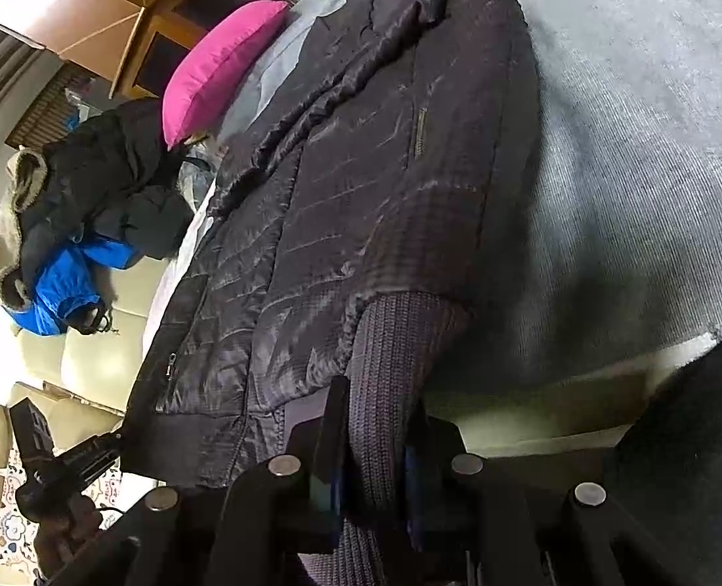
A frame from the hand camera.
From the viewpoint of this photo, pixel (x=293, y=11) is 27.7in away.
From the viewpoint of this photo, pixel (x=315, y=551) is 2.6in away.
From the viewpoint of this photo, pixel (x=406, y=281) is 4.3in away.
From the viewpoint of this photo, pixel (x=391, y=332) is 4.0in away.
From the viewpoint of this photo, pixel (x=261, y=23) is 25.8in away.
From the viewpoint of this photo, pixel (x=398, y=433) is 3.5in away.
